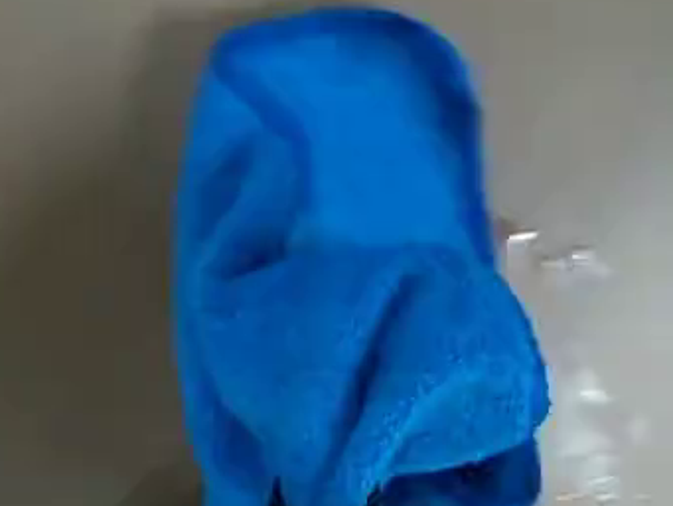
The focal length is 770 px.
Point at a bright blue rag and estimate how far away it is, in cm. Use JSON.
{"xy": [360, 358], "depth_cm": 13.7}
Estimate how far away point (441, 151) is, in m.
0.168
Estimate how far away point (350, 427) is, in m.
0.133
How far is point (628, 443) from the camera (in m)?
0.242
